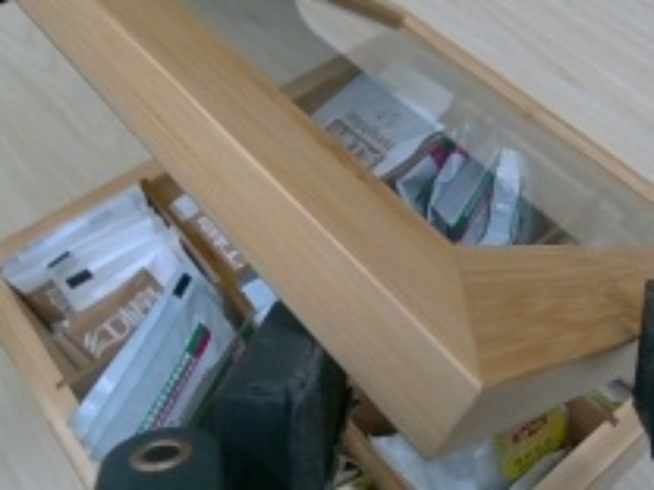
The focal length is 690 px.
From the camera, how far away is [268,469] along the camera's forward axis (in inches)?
2.79

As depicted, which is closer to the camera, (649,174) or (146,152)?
(649,174)

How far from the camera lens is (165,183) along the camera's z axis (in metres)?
0.322

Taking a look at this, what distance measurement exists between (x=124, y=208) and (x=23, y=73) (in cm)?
23.9

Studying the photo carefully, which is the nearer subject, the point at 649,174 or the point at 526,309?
the point at 526,309

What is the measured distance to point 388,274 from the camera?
0.083 m

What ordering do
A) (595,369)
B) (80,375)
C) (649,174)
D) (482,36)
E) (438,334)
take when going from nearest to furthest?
1. (438,334)
2. (595,369)
3. (80,375)
4. (649,174)
5. (482,36)

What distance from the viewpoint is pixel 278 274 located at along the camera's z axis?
0.093 m

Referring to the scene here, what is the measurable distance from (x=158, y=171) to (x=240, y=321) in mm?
86

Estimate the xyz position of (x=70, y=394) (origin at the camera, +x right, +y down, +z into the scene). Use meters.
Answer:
(-0.090, 0.054, 0.259)

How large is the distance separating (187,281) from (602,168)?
175mm

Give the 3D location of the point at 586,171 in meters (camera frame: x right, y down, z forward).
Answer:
(0.110, -0.032, 0.280)

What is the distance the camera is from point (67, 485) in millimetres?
315

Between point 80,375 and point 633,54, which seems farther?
point 633,54

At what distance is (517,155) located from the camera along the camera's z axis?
0.954 feet

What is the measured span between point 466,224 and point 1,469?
0.235 m

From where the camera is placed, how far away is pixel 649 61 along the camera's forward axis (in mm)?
433

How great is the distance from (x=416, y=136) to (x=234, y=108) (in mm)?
217

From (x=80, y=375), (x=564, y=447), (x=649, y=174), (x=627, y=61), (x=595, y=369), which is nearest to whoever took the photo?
(x=595, y=369)

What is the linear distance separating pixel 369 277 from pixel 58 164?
39.6 centimetres

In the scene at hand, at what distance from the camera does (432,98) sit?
1.064 ft

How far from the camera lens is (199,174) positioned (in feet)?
0.336

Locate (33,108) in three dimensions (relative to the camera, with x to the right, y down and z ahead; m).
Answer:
(-0.184, -0.086, 0.474)
